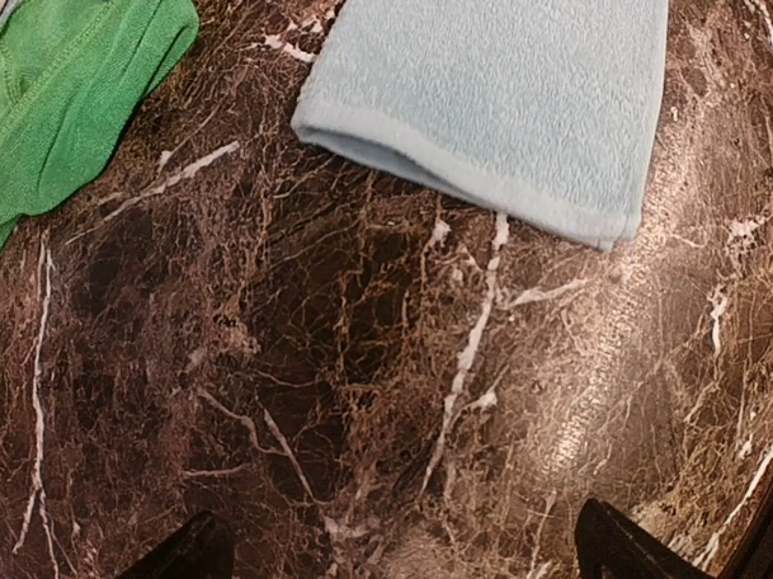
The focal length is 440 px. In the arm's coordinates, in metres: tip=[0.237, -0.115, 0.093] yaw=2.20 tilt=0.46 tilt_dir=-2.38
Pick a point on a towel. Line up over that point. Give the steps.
Towel: at (517, 107)
Going straight down, the gripper lands at: (416, 443)
Gap right in the image ~ 0.046 m
Gap up in the image ~ 0.142 m
Image right, in the arm's axes = (cos(yaw), sin(yaw)) = (cos(2.20), sin(2.20)) = (-0.589, 0.808)
Image up, in the arm's axes = (-sin(yaw), cos(yaw)) = (-0.808, -0.589)
Move = gap right * image right + gap up * image up = 0.046 * (-0.589, 0.808) + 0.142 * (-0.808, -0.589) = (-0.142, -0.046) m
Goal = tip + move = (0.237, -0.115) + (-0.142, -0.046) = (0.095, -0.161) m
Distance to move = sqrt((-0.142)**2 + (-0.046)**2) = 0.149 m
Already lined up (within 0.02 m)? 0.149 >= 0.02, so no
